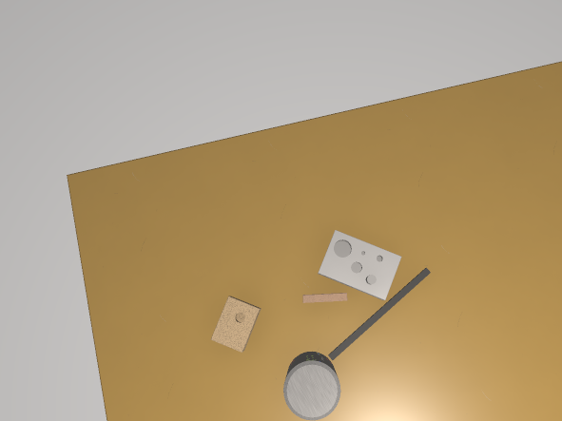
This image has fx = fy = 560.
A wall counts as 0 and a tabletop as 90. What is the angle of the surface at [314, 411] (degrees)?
Approximately 89 deg
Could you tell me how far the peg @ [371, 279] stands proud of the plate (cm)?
Approximately 1.6 cm
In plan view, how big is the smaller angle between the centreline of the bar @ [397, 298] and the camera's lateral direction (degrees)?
Approximately 40 deg
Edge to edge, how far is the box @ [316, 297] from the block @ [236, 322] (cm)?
Approximately 5.9 cm
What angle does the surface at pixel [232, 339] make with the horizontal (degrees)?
Approximately 0 deg
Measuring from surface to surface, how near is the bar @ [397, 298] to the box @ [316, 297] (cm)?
Approximately 3.9 cm
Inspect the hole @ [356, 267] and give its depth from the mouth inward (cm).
Approximately 1.0 cm
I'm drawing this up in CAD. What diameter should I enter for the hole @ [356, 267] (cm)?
Approximately 1.5 cm
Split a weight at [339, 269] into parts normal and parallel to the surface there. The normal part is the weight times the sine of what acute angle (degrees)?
Approximately 90 deg
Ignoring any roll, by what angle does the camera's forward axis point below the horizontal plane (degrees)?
Approximately 81 deg
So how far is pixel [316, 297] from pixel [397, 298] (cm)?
Approximately 11.3 cm
